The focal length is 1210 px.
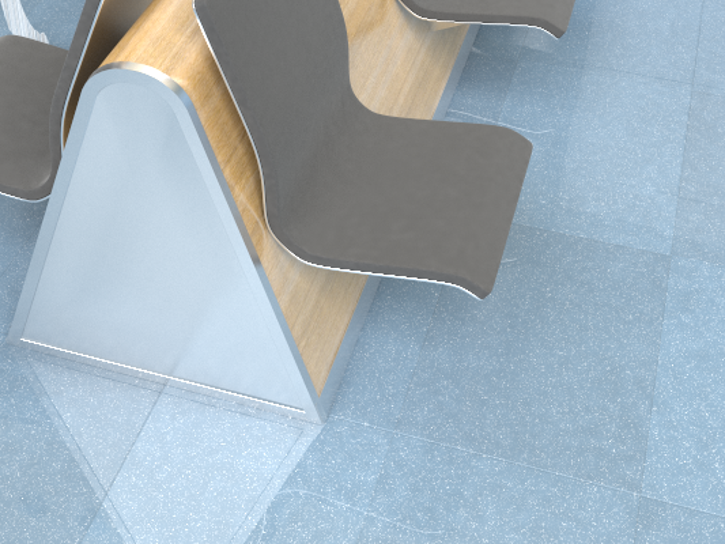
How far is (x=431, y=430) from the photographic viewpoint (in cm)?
250

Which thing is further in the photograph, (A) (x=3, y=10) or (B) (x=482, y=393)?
(A) (x=3, y=10)

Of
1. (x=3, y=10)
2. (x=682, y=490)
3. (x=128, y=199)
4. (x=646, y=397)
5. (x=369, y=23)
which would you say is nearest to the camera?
(x=128, y=199)

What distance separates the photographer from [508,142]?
8.41 feet

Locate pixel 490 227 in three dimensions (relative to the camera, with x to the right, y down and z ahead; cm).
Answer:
(25, -9, 236)

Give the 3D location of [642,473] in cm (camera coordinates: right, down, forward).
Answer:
(55, 40, 245)

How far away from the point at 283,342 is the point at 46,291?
519 millimetres

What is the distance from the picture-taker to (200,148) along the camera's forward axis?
82.4 inches

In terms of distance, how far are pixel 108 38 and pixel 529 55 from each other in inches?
64.5

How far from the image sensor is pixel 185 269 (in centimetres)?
231

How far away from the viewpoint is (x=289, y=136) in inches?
88.8

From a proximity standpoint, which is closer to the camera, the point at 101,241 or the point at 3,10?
the point at 101,241

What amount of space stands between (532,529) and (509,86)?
4.96ft

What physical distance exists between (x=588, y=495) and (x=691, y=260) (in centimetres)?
78

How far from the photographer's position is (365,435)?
248 centimetres

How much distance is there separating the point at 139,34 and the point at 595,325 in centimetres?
124

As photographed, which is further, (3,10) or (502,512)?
(3,10)

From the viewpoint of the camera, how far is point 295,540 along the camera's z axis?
2285 mm

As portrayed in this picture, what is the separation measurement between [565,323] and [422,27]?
93 centimetres

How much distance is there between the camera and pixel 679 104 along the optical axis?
11.2ft

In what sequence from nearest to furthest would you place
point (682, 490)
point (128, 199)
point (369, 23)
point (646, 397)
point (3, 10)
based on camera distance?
point (128, 199), point (682, 490), point (646, 397), point (369, 23), point (3, 10)

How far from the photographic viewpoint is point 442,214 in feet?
7.81

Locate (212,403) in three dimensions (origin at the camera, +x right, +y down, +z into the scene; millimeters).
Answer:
(-314, 275, 2521)
